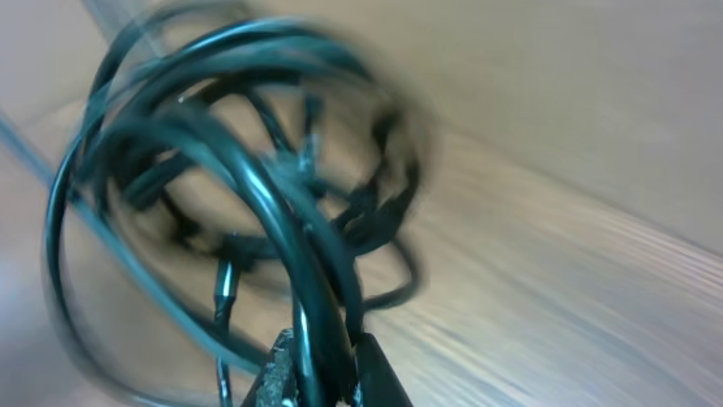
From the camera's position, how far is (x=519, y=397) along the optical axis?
38.4cm

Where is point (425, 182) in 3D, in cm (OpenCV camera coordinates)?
(8.6, -2.8, 57.1)

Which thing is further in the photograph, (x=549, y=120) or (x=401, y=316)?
(x=549, y=120)

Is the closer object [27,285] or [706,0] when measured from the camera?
[706,0]

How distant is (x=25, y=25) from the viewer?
0.709 m

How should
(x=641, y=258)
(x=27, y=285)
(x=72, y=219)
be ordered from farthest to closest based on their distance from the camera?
(x=72, y=219) > (x=27, y=285) > (x=641, y=258)

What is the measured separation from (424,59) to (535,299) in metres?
0.358

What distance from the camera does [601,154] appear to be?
49.2cm

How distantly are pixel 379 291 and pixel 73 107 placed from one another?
716mm

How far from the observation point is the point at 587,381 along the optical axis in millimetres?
388

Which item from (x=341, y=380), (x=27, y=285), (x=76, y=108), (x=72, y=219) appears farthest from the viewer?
(x=76, y=108)

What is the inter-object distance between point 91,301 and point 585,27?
0.623 m

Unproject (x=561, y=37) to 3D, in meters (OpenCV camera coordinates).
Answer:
(0.210, -0.176, 0.450)

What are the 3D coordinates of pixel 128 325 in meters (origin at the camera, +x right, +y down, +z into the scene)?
(-0.262, 0.137, 0.462)

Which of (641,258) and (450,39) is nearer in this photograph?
(641,258)

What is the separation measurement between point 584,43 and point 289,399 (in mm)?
481

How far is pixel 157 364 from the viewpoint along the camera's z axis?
0.429m

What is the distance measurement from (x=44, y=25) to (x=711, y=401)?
1063mm

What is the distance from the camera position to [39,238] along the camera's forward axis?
56.2 centimetres

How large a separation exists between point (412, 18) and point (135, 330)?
0.524 meters

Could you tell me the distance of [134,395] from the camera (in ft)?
1.338

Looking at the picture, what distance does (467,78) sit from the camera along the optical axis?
57.0 centimetres

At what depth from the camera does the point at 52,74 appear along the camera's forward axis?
2.544ft
